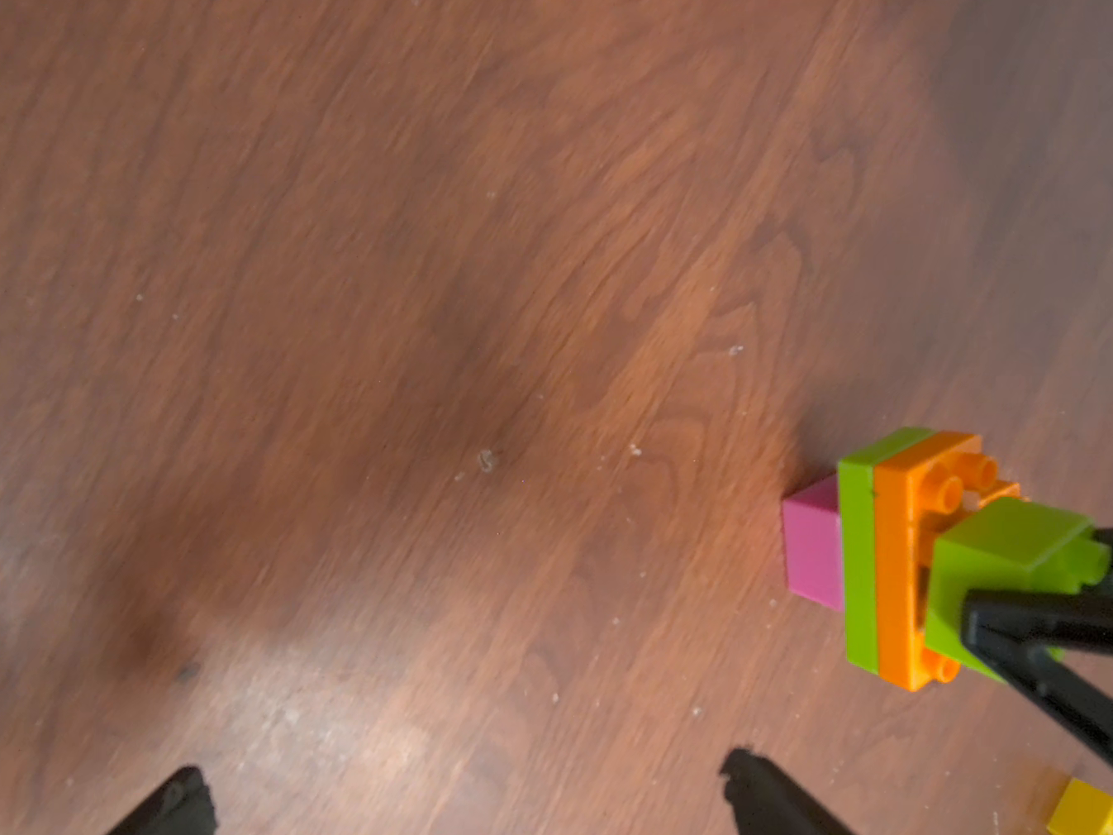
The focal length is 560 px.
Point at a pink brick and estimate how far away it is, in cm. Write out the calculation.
Location: (812, 519)
Edges: (810, 486), (815, 601)
Size in pixels = sqrt((815 - 810)^2 + (601 - 486)^2) = 115 px
Physical size: about 3.6 cm
Depth = focal length * physical size / size in pixels = 560 * 3.6 / 115 = 17.5 cm
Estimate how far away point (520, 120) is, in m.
0.127
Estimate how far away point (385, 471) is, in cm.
12.7
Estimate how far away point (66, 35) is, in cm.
9.3
